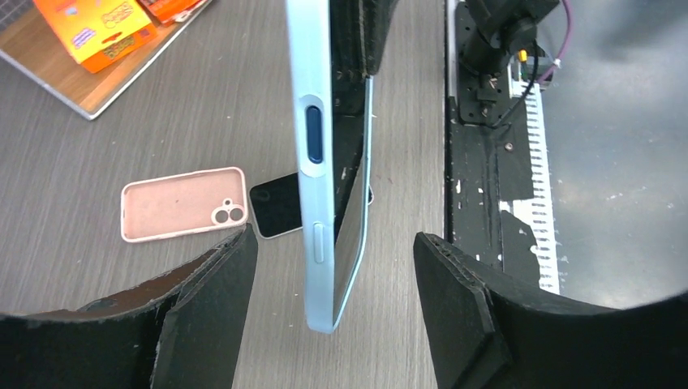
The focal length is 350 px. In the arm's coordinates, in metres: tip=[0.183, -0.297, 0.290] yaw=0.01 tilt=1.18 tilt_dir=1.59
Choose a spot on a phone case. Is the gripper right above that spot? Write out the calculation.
Phone case: at (312, 162)
Spot straight below the gripper: (336, 238)
Gap right in the image ≈ -0.007 m
Gap up in the image ≈ 0.017 m
Image right, in the arm's axes = (cos(yaw), sin(yaw)) = (cos(0.01), sin(0.01)) = (1.000, 0.010)
Image up, in the arm's axes = (-sin(yaw), cos(yaw)) = (-0.010, 1.000)
Move = gap right * image right + gap up * image up = -0.007 * (1.000, 0.010) + 0.017 * (-0.010, 1.000) = (-0.007, 0.017) m
New position = tip + move = (0.183, -0.297) + (-0.007, 0.017) = (0.176, -0.280) m
Length of the move = sqrt((-0.007)^2 + 0.017^2) = 0.018 m
Lined up (within 0.02 m)? 0.018 < 0.02, so yes
